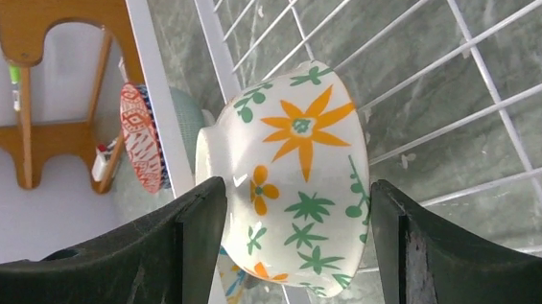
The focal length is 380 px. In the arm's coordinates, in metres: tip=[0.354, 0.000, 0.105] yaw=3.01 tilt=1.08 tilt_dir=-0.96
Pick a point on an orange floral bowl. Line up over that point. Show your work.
Orange floral bowl: pixel (284, 145)
Spot straight below the gripper: (304, 182)
Gap right in the image ≈ -0.002 m
Gap up in the image ≈ 0.016 m
Image right, in the arm's axes = (cos(yaw), sin(yaw)) = (cos(3.01), sin(3.01)) = (-0.991, 0.131)
Image up, in the arm's axes = (-sin(yaw), cos(yaw)) = (-0.131, -0.991)
Move = gap right × image right + gap up × image up = -0.002 × (-0.991, 0.131) + 0.016 × (-0.131, -0.991) = (0.000, -0.016) m
Target = tip + move = (0.354, 0.000) + (0.000, -0.016) = (0.354, -0.016) m
Distance to move = √(0.000² + (-0.016)²) = 0.016 m
Already lined up (within 0.02 m)? 0.016 < 0.02, so yes
